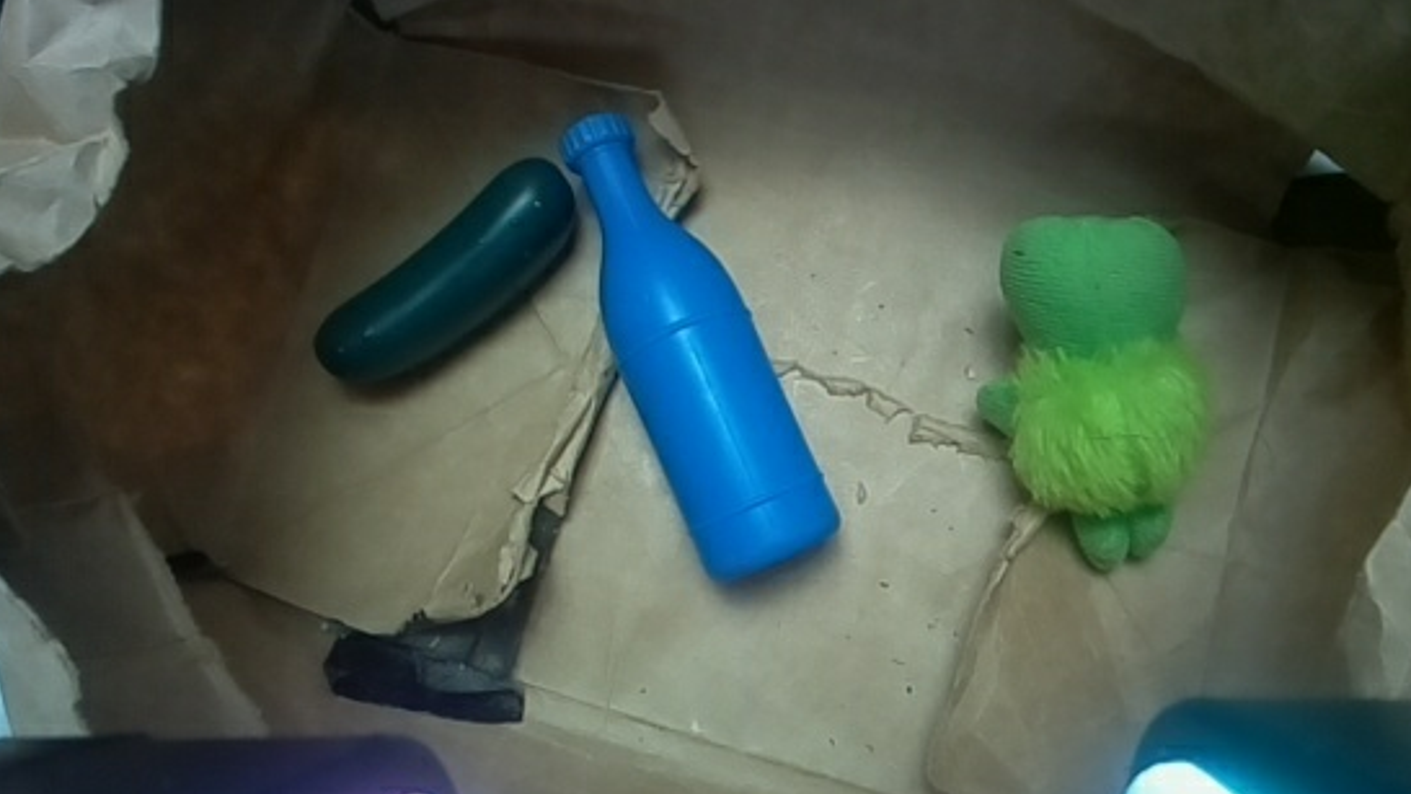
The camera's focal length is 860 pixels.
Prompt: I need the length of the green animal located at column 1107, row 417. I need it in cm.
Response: roughly 7.7 centimeters

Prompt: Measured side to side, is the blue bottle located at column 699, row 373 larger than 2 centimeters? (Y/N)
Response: Y

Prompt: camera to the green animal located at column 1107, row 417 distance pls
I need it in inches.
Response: roughly 6.7 inches

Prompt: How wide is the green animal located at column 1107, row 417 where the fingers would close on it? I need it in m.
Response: roughly 0.046 meters

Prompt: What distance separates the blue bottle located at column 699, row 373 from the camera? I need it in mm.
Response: roughly 186 millimeters

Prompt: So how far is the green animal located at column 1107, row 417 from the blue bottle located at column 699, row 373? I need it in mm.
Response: roughly 85 millimeters

